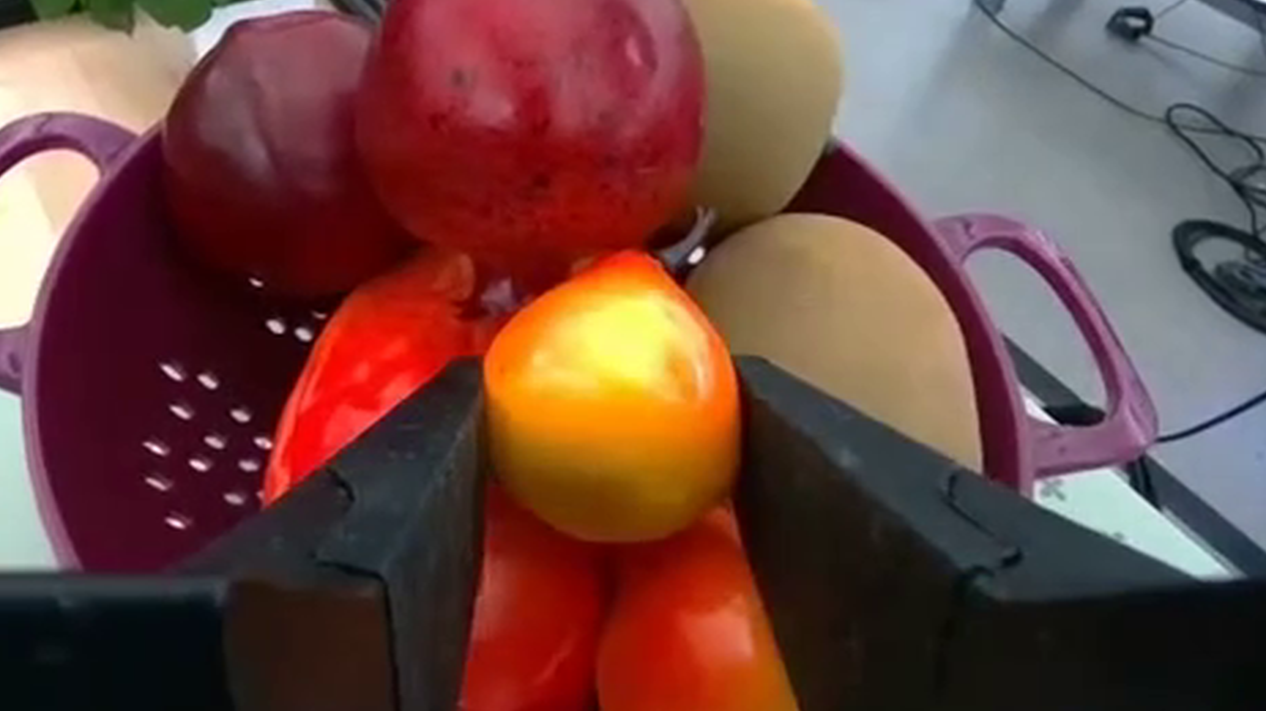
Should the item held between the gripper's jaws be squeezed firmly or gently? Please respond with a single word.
Gently
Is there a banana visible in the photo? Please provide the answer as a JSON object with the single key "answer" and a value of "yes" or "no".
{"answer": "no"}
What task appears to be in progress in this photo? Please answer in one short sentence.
A gripper appears to be picking up or placing a piece of produce at a colander.
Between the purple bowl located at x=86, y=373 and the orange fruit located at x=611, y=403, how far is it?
Estimated: 8.1 centimeters.
